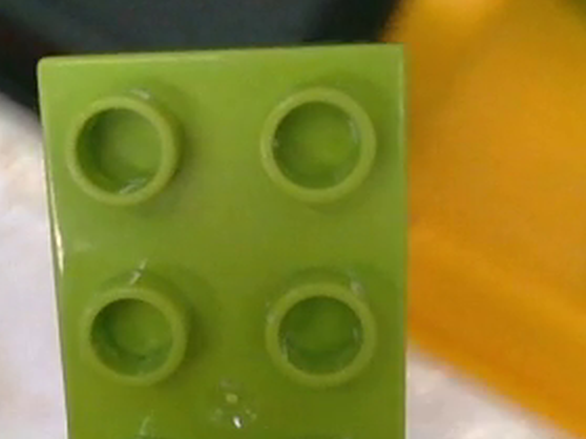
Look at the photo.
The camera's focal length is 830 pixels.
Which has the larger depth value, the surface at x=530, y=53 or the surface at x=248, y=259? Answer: the surface at x=530, y=53
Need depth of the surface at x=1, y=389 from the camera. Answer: about 0.18 m
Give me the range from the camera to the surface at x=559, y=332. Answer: about 0.14 m
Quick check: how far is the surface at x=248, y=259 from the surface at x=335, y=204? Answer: about 0.01 m
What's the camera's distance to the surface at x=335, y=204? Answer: about 0.07 m
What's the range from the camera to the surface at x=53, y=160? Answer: about 0.07 m
